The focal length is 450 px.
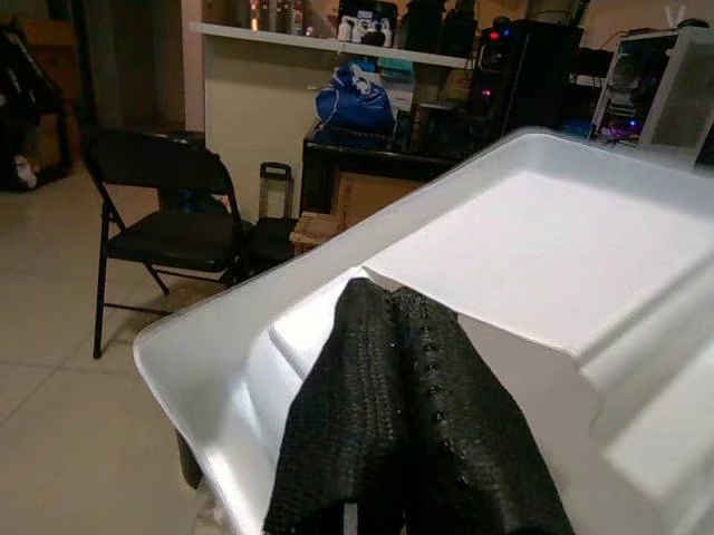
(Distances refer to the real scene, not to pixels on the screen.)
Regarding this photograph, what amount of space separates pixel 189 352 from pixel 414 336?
168mm

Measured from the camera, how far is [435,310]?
82 mm

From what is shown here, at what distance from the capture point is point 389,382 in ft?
0.216

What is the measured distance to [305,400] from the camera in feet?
0.219

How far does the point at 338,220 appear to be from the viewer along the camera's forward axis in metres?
1.322

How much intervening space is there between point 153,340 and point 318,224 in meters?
1.056

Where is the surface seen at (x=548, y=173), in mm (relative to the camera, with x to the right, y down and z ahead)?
(116, -54, 276)

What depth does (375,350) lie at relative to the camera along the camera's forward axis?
7.1 centimetres

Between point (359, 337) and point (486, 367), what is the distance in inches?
0.81

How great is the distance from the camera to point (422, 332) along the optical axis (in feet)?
0.245

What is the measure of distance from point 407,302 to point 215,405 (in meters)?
0.179

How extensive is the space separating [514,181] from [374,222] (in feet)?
0.289

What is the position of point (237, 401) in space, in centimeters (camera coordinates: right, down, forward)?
(-5.4, 6.3, 20.5)

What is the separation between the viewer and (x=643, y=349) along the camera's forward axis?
0.167m

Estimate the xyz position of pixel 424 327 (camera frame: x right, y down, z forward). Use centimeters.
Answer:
(1.1, 1.1, 7.6)

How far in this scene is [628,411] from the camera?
0.155 meters

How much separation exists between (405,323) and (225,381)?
15.6cm

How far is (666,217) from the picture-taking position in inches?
9.01
